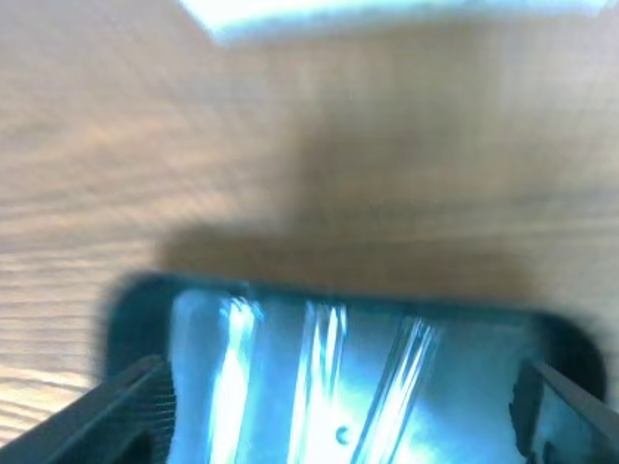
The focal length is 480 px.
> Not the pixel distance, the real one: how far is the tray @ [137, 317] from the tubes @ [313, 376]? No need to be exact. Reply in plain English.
Best guess: 8 cm.
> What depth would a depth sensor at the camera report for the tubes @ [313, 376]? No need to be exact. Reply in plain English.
About 20 cm from the camera.
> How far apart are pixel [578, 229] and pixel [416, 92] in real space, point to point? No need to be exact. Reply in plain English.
9 cm
